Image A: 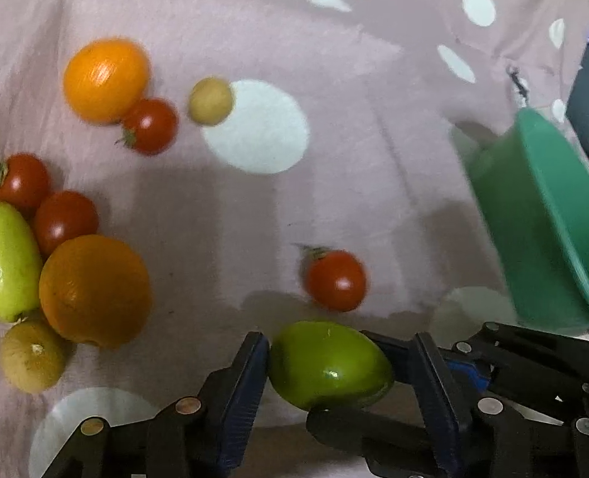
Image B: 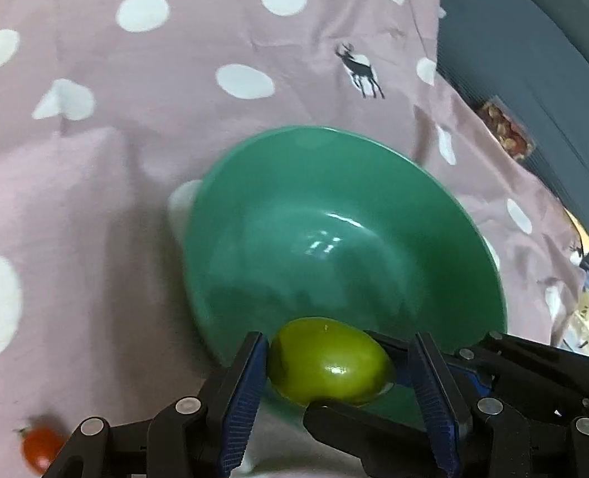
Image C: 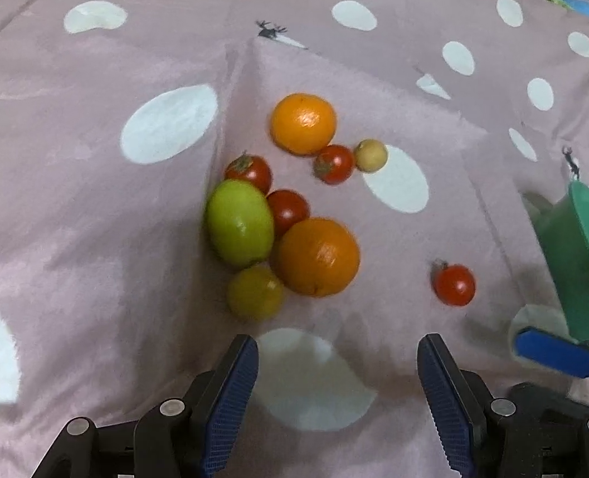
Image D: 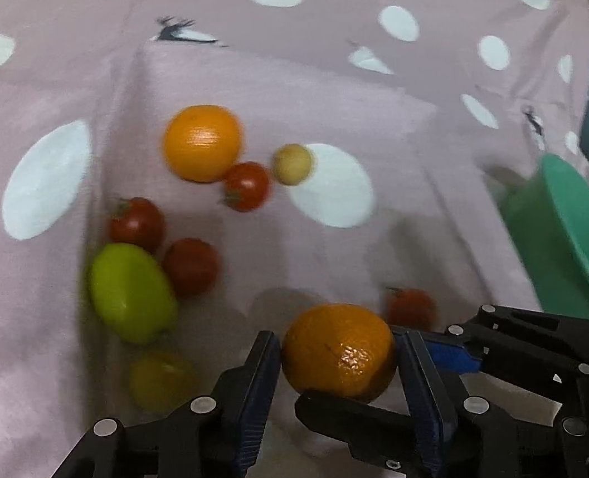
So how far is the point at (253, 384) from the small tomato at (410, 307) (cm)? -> 12.0
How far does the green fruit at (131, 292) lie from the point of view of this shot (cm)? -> 12.5
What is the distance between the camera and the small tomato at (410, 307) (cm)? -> 18.1
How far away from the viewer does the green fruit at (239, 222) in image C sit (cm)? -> 16.6
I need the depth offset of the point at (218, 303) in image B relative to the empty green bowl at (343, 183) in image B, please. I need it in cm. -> -5.7
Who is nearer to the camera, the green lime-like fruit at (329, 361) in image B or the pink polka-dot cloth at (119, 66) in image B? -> green lime-like fruit
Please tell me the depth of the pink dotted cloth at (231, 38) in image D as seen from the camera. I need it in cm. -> 29.0
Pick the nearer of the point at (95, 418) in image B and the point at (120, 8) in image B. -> point at (95, 418) in image B
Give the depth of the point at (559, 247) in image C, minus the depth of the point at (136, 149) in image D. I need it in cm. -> 6.0
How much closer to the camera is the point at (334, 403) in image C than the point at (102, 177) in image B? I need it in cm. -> 7.8
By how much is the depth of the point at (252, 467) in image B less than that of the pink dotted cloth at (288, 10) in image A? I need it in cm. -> 7.2
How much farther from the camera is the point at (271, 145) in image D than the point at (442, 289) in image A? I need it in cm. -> 5.1
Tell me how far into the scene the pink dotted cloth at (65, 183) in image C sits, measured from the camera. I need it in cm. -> 16.9
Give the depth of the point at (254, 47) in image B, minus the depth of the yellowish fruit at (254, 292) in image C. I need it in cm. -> 23.9
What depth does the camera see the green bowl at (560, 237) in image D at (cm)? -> 19.2
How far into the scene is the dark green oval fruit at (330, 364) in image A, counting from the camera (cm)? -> 10.2
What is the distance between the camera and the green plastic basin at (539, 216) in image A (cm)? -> 16.6
